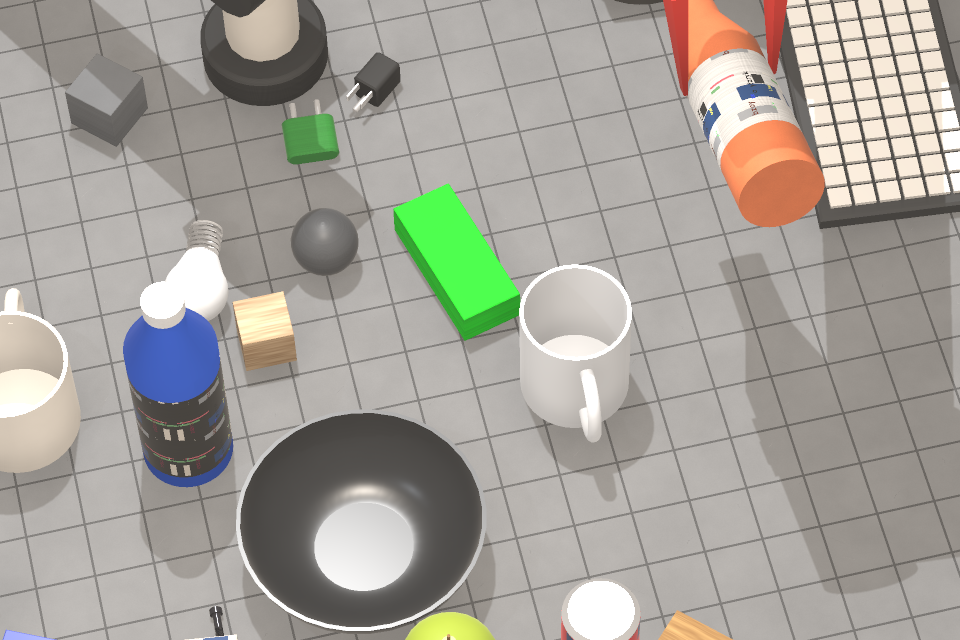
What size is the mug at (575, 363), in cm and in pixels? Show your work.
Real size ≈ 12.2 cm
Edges: (575, 265), (575, 427)
Apparent size = 427 - 265 = 162 px
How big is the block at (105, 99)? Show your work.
Real size ≈ 6.0 cm
Edges: (83, 128), (130, 70)
Apparent size = √((130 - 83)² + (128 - 70)²) = 75 px
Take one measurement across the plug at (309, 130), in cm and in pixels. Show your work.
Real size ≈ 4.0 cm
Edges: (283, 135), (334, 127)
Apparent size = √((334 - 283)² + (135 - 127)²) = 52 px
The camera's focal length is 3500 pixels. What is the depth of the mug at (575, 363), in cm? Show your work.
Distance from the camera = focal length × real size / apparent size = 3500 × 12.2 / 162 = 263.6 cm
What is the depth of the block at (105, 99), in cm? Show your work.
Distance from the camera = focal length × real size / apparent size = 3500 × 6.0 / 75 = 280.0 cm
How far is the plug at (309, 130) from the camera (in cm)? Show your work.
Distance from the camera = focal length × real size / apparent size = 3500 × 4.0 / 52 = 269.2 cm
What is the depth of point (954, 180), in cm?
265.9
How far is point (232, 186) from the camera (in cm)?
268.7
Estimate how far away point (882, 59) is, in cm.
271.8
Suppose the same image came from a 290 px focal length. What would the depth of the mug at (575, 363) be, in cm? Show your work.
Distance from the camera = focal length × real size / apparent size = 290 × 12.2 / 162 = 21.8 cm
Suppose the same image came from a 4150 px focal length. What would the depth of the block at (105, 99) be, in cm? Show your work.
Distance from the camera = focal length × real size / apparent size = 4150 × 6.0 / 75 = 332.0 cm
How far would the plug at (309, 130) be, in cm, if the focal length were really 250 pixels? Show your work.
Distance from the camera = focal length × real size / apparent size = 250 × 4.0 / 52 = 19.2 cm
